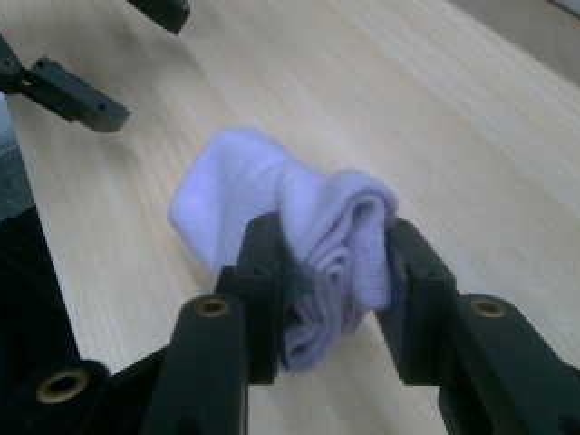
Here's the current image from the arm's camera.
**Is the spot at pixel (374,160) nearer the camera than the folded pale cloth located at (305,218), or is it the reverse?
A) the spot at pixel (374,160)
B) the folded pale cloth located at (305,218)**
B

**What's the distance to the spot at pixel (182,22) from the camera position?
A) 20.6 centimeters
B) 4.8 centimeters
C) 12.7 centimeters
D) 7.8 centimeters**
A

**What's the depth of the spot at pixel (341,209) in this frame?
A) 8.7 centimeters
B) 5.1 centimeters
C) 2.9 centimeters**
A

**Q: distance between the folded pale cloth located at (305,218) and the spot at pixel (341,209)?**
0.8 centimeters.

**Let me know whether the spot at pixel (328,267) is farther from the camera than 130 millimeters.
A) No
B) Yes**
A

